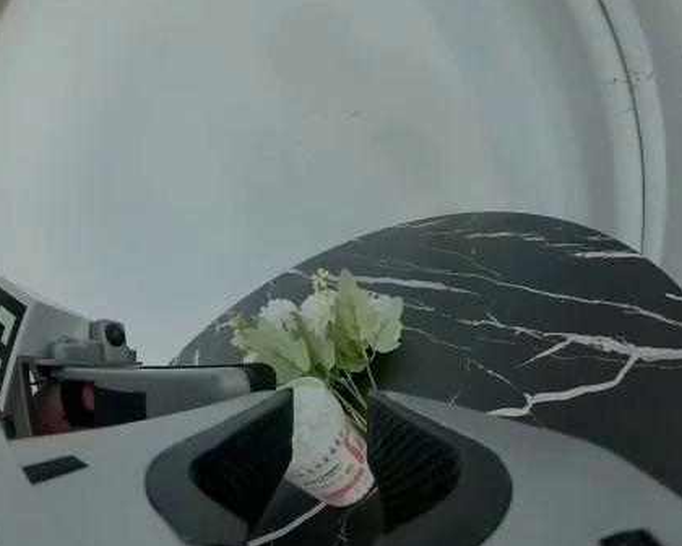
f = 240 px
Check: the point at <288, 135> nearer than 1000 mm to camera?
Yes

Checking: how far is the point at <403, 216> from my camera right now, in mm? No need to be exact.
618

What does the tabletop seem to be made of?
Black marble or a marble-look material

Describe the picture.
A two-fingered gripper is around a white and pink container beside white flowers with green leaves on a dark, white-veined round table.

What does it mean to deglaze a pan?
Loosening browned bits with liquid

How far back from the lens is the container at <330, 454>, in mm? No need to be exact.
114

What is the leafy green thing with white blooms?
It is a bunch of flowers, possibly artificial.

